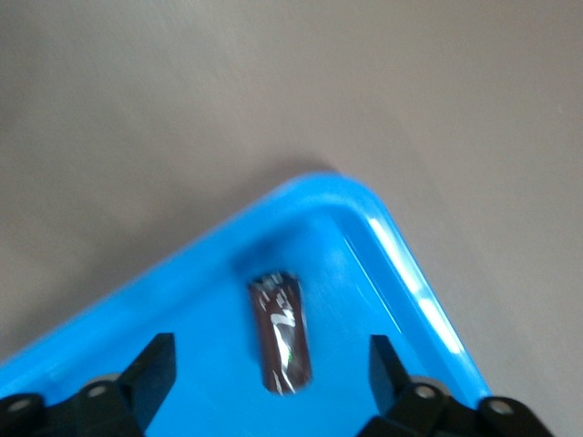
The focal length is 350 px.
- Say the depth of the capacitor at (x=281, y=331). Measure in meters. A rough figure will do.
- 0.19 m
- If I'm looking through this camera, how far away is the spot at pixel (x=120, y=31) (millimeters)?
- 183 mm
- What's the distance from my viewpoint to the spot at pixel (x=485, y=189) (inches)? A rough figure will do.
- 8 in
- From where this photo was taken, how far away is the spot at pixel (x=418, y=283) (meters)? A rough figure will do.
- 0.19 m
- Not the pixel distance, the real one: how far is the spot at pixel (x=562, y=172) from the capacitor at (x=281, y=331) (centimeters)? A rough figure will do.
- 20 cm
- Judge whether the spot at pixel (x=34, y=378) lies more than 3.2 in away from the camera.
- yes
